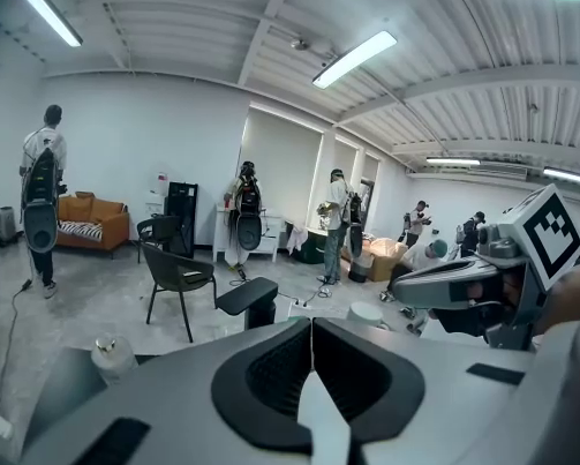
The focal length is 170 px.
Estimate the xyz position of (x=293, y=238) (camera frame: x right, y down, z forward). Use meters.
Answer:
(0.052, 0.089, 2.690)

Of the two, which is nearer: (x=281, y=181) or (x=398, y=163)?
(x=281, y=181)

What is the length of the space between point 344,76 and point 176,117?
2436 millimetres

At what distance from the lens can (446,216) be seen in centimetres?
348.7

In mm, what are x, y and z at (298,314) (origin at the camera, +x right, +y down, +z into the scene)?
(69, 791, 1578)

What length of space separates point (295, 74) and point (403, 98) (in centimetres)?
152.4

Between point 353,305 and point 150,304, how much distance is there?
1412 mm

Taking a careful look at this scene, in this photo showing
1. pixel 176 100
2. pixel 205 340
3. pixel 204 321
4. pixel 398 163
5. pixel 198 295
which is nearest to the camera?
pixel 205 340

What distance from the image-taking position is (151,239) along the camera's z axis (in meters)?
1.766

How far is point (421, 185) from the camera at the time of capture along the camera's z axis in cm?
413.3

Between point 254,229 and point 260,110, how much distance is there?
212.4 centimetres

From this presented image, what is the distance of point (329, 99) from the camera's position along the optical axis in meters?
2.507

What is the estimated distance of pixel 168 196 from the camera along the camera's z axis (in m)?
2.057

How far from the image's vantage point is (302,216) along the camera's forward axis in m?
3.476

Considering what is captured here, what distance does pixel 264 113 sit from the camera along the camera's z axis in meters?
2.711

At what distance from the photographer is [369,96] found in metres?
2.100

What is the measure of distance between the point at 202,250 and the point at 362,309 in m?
2.798

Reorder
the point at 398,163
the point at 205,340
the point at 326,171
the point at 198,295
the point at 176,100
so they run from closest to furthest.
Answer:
the point at 205,340
the point at 198,295
the point at 176,100
the point at 326,171
the point at 398,163

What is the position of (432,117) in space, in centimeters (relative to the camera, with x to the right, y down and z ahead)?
(225.2, -189.9, 196.6)

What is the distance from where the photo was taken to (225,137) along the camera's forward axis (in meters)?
2.505

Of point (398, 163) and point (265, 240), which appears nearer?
point (265, 240)

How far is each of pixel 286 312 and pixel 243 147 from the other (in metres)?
2.585
